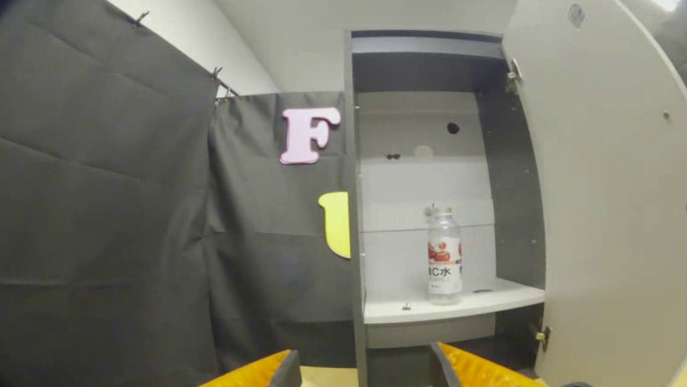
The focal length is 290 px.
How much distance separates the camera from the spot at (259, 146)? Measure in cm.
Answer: Approx. 126.2 cm
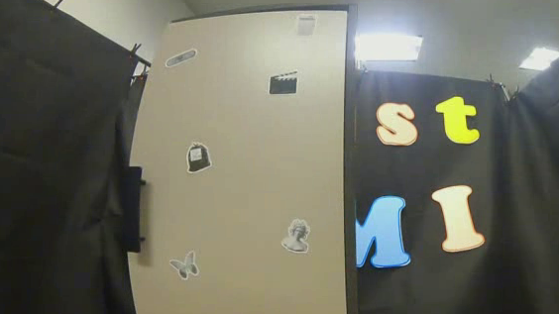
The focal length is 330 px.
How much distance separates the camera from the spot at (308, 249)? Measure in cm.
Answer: Approx. 33.2 cm
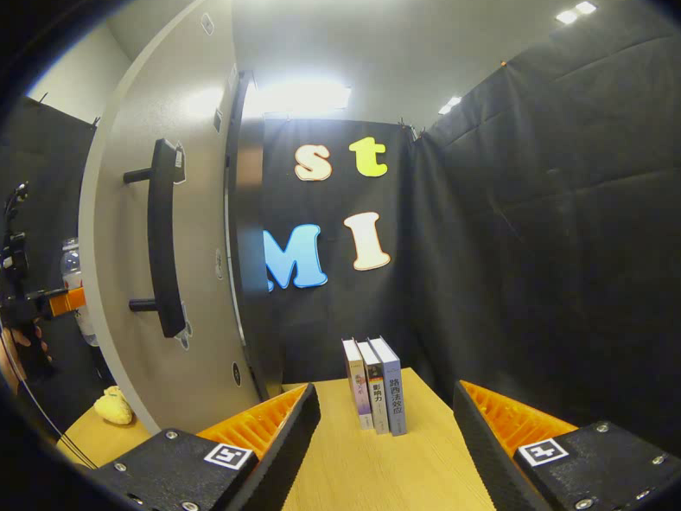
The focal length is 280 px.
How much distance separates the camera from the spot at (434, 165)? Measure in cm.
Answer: Approx. 117.2 cm
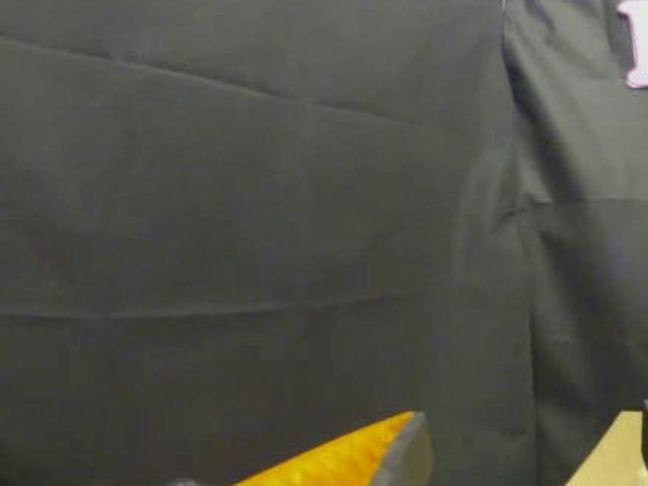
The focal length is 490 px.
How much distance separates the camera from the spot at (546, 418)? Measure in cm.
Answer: Approx. 106.3 cm
